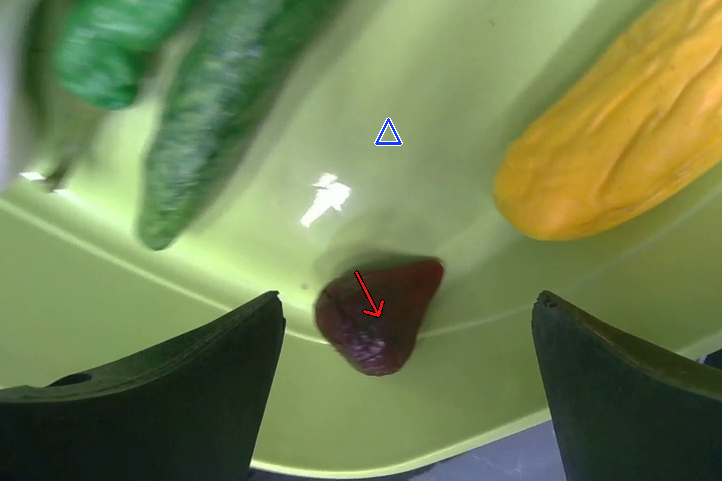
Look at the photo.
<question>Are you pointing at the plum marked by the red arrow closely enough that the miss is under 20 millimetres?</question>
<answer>no</answer>
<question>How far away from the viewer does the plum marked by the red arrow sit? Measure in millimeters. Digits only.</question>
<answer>188</answer>
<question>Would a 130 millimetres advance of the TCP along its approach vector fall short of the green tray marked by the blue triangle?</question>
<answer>no</answer>
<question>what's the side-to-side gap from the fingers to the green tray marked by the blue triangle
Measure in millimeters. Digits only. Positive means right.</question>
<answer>-7</answer>
